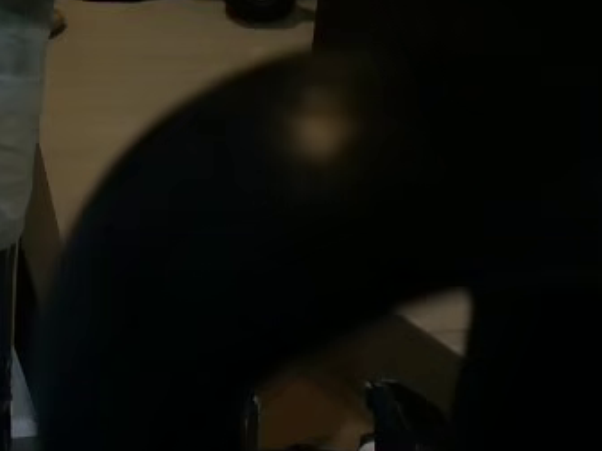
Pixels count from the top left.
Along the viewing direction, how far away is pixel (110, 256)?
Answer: 74 mm
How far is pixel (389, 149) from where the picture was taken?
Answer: 66 mm
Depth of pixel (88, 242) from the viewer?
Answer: 78 mm
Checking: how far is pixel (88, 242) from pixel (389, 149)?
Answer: 34 mm
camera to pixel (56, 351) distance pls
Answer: 77 mm
